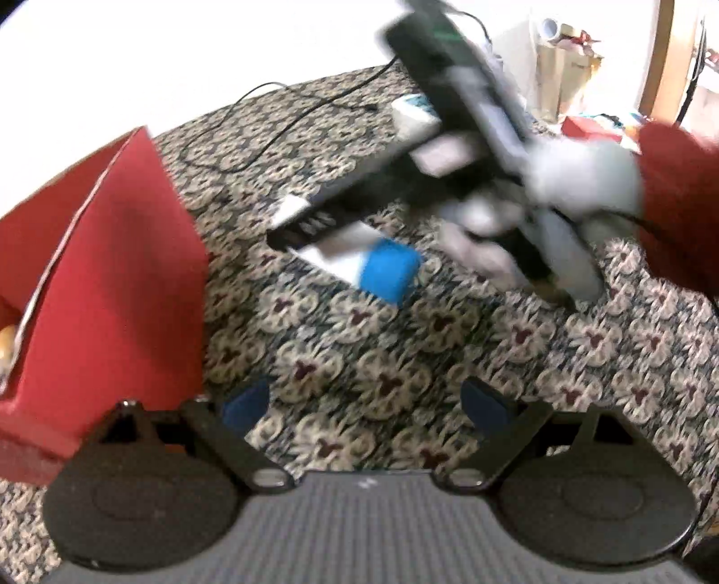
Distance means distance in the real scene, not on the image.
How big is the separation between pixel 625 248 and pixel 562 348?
13.3cm

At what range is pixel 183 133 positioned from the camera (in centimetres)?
45.0

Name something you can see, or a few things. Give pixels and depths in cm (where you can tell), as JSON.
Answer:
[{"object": "red open-topped box", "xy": [104, 288], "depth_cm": 10.5}, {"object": "white-and-blue box", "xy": [360, 265]}, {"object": "patterned bedspread", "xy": [360, 360], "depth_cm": 19.1}]

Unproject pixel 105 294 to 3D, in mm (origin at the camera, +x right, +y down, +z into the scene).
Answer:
(-108, -2, 106)

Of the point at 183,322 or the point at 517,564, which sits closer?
the point at 517,564

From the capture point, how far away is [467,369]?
0.597 ft

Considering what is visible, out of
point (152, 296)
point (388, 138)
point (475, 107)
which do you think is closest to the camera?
point (475, 107)

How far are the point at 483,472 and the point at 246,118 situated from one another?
1.748 feet

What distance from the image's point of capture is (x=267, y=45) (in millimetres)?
438

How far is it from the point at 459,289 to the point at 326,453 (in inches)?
5.18

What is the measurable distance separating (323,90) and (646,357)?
559 mm

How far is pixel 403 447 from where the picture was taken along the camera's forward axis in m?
0.159

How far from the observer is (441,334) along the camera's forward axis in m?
0.197

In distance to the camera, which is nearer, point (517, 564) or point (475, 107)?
point (517, 564)

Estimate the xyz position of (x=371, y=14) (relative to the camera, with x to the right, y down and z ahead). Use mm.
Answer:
(5, -523, 447)

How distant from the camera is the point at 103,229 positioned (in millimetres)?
109

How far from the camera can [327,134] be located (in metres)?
0.362

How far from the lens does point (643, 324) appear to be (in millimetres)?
182
